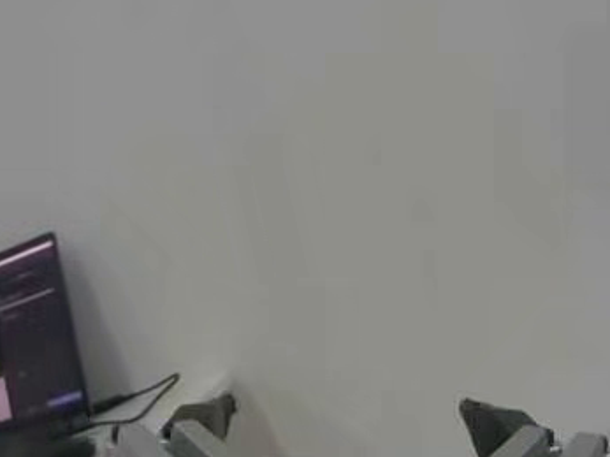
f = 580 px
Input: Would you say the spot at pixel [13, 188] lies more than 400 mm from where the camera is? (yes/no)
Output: Yes
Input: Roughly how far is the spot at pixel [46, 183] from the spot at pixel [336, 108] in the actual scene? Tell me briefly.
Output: ~414 mm
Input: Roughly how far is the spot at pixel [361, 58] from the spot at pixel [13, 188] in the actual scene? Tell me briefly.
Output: 510 mm
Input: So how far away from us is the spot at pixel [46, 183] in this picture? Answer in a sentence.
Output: It's 806 mm away.
